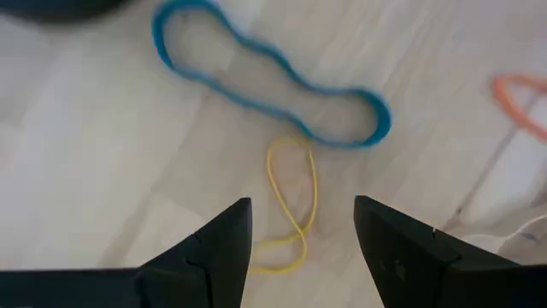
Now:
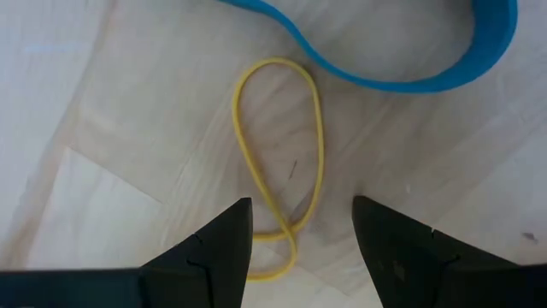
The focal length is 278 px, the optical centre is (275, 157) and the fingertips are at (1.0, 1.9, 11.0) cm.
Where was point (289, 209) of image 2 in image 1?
[299, 218]
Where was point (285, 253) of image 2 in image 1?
[298, 249]
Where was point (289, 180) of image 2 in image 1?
[298, 200]
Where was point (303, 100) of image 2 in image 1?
[304, 158]
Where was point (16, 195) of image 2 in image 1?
[116, 227]
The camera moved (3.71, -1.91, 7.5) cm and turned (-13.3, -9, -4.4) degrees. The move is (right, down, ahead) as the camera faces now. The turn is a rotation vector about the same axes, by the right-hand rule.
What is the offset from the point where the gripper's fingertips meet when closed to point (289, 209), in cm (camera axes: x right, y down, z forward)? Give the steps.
Same point in image 1: (299, 218)
Lens distortion: small
Without the rotation = (299, 218) rotated by (13.3, 9, 4.4) degrees = (341, 156)
Disparity in y = 156 − 209 = -53 px
Pixels from centre = 156 − 157 = -1 px
Depth = (focal length × move down − pixels from centre × move ahead) / disparity = (278 × (-1.91) − (-1) × 7.5) / (-53) = (-530.98 − (-7.5)) / (-53) = -523.48 / (-53) = 9.9 cm
Right of the camera = (x − centre x) × depth / focal length = (289 − 275) × 9.9 / 278 = 0.5 cm
Down from the camera = (y − centre y) × depth / focal length = (209 − 157) × 9.9 / 278 = 1.9 cm
From the fingertips = (right, down, depth) − fingertips = (0.5, 1.9, 9.9) − (1.0, 1.9, 11.0) = (-0.5, 0.0, -1.1) cm
Would closing now pinch that exact spot? yes
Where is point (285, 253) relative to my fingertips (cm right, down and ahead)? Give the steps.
Same point in image 1: (298, 249)
Lens distortion: small
Without the rotation = (298, 249) rotated by (13.3, 9, 4.4) degrees = (336, 186)
Disparity in y = 186 − 253 = -67 px
Pixels from centre = 186 − 157 = 29 px
Depth = (focal length × move down − pixels from centre × move ahead) / disparity = (278 × (-1.91) − 29 × 7.5) / (-67) = (-530.98 − 217.5) / (-67) = -748.48 / (-67) = 11.2 cm
Right of the camera = (x − centre x) × depth / focal length = (285 − 275) × 11.2 / 278 = 0.4 cm
Down from the camera = (y − centre y) × depth / focal length = (253 − 157) × 11.2 / 278 = 3.9 cm
From the fingertips = (right, down, depth) − fingertips = (0.4, 3.9, 11.2) − (1.0, 1.9, 11.0) = (-0.6, 2.0, 0.2) cm
Would closing now pinch that exact spot? no
